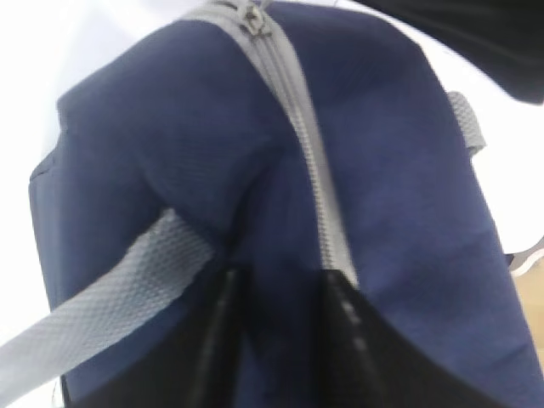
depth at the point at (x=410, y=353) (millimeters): 76
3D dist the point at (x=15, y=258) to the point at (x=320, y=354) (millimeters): 250
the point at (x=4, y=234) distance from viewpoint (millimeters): 280
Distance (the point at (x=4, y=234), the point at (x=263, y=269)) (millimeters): 246
